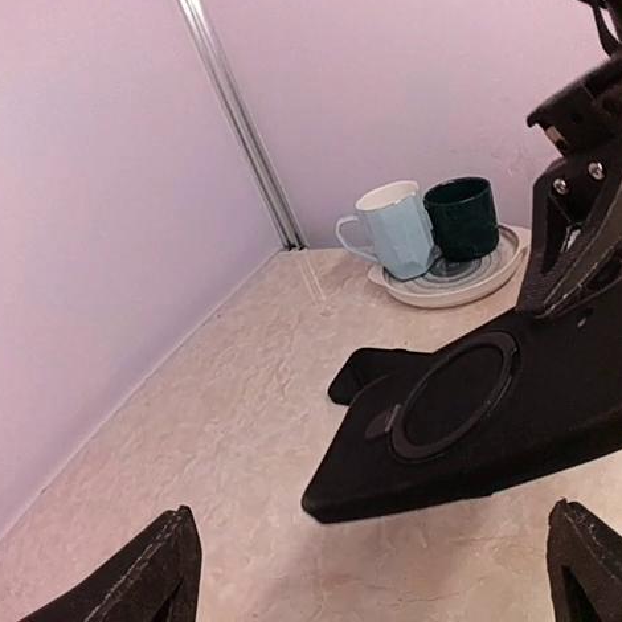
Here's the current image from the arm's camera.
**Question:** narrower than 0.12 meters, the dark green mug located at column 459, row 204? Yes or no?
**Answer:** yes

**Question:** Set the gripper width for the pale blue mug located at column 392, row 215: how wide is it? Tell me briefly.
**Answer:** Around 0.116 meters across.

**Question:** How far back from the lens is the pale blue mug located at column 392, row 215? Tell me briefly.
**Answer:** It's roughly 0.543 meters from the lens.

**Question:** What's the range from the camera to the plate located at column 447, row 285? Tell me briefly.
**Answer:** I'd estimate 0.568 meters.

